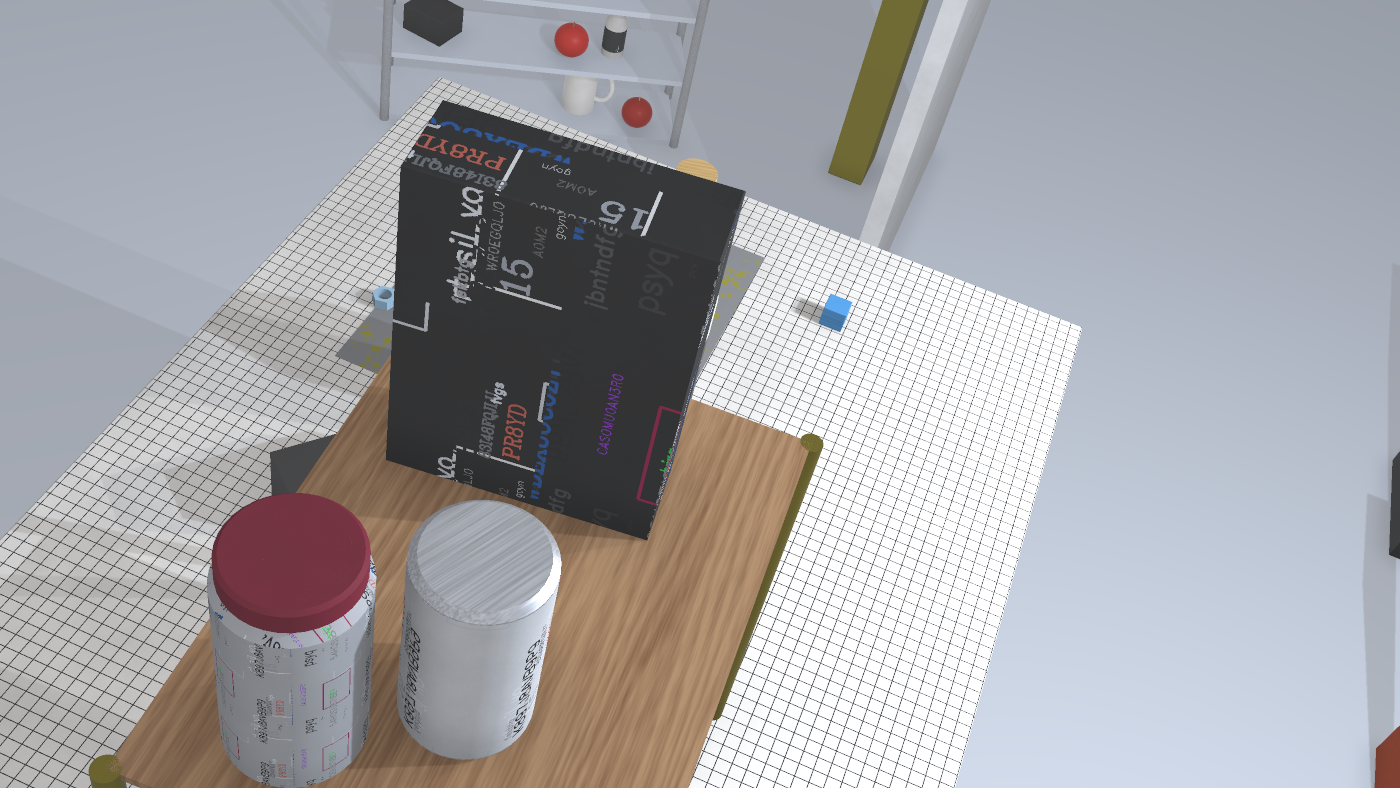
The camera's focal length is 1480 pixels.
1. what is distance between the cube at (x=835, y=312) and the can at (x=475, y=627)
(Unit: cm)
83.2 centimetres
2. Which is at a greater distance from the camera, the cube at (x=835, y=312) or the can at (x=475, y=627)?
the cube
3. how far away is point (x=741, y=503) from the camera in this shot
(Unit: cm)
83.9 centimetres
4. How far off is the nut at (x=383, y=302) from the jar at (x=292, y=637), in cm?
75.8 centimetres
